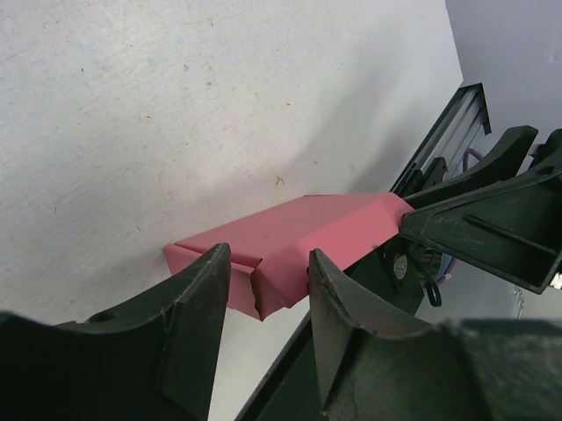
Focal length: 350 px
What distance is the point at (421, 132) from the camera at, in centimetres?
The camera is 42.8 centimetres from the point at (421, 132).

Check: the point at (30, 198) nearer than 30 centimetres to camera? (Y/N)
Y

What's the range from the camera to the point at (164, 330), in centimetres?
I'd say 6.8 centimetres.

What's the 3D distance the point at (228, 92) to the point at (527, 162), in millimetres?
Estimated: 214 millimetres.

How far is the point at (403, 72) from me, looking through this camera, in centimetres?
I'd estimate 39.3 centimetres.

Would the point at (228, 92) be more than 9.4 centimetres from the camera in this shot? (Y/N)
Y

